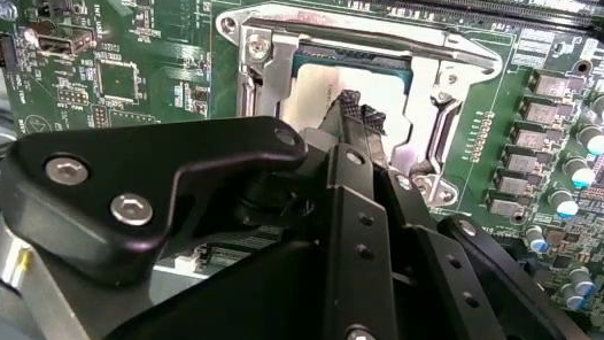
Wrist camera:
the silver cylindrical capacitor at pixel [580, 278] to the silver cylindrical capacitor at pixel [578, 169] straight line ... 57 mm.
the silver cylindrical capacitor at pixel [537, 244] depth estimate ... 185 mm.
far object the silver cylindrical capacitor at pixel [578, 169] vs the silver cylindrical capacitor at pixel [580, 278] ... The silver cylindrical capacitor at pixel [580, 278].
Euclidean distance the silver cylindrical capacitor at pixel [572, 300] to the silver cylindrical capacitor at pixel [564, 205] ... 52 mm.
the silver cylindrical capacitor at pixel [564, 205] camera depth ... 175 mm.
